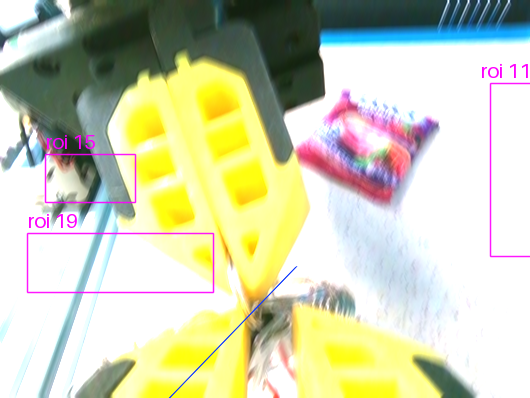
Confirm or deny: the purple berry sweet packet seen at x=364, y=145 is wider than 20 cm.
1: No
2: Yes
1
